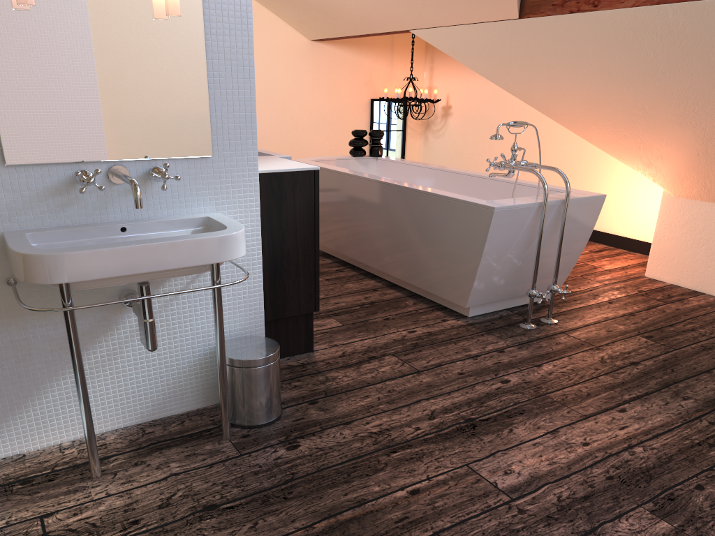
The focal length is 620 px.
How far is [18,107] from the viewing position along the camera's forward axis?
171cm

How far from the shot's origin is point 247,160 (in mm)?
2129

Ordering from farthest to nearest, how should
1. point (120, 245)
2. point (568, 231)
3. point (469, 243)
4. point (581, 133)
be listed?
1. point (581, 133)
2. point (568, 231)
3. point (469, 243)
4. point (120, 245)

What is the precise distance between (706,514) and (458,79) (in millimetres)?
5090

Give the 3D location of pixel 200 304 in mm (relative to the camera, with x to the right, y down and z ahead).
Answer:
(-561, 42, 2204)

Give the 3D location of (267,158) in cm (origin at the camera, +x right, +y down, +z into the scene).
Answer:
(-41, -61, 281)

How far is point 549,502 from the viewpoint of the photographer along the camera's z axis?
1870 mm

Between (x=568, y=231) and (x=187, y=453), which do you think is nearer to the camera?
(x=187, y=453)

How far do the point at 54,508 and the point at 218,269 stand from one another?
2.77 ft

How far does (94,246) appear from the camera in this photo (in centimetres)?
165

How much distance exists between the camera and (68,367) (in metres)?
2.03

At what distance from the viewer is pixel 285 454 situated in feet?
6.82

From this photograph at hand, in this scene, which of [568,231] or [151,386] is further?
[568,231]

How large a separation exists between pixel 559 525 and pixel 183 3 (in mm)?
1898

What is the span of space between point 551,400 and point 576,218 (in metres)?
1.16

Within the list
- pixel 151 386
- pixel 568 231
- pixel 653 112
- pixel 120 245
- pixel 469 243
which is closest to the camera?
pixel 120 245

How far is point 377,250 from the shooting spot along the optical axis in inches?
149

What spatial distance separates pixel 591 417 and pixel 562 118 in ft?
7.89

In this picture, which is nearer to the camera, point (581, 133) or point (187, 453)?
point (187, 453)

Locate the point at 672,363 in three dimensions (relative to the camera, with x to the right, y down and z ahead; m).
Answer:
(1.43, 0.32, 2.81)

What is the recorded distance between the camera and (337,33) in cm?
528

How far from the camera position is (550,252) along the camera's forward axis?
3.26m

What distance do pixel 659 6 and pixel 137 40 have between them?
97.3 inches
